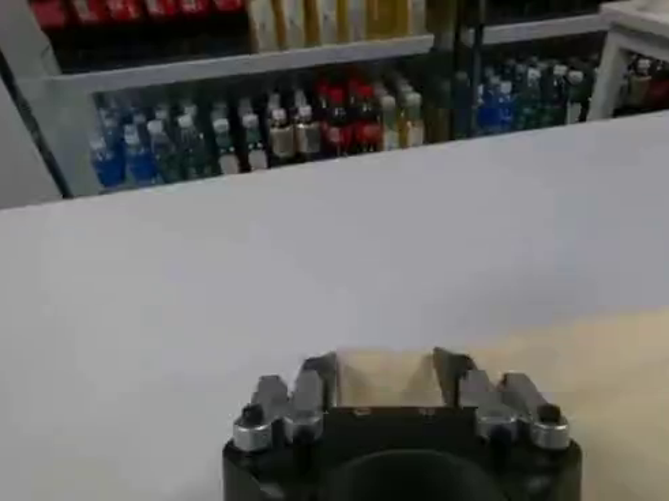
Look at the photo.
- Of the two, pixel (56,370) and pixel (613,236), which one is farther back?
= pixel (613,236)
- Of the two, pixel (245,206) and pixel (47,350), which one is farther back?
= pixel (245,206)
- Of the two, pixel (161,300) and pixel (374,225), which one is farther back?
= pixel (374,225)
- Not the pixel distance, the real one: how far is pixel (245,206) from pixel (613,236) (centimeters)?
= 27.4
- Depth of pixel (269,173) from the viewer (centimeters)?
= 40.7
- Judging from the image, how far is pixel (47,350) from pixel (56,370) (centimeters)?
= 2.0
